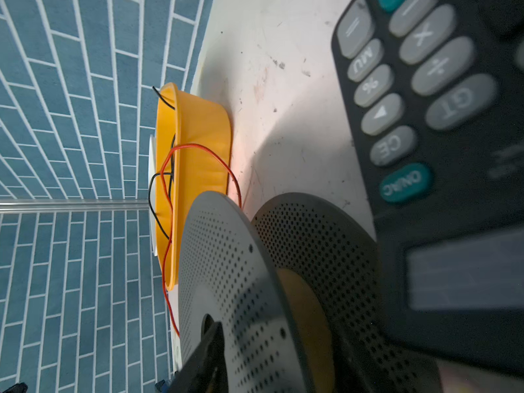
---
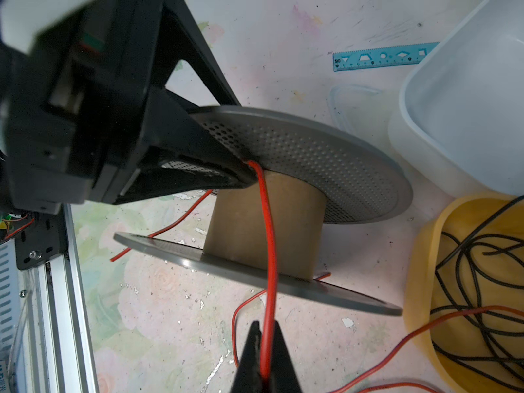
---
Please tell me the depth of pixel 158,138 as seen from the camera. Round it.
about 3 inches
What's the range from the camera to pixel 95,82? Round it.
about 3 inches
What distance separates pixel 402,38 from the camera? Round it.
about 13 inches
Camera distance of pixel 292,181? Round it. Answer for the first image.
about 7 inches
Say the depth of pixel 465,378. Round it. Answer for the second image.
about 8 inches
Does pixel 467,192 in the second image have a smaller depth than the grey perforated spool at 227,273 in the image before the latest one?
no
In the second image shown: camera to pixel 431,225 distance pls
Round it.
about 8 inches
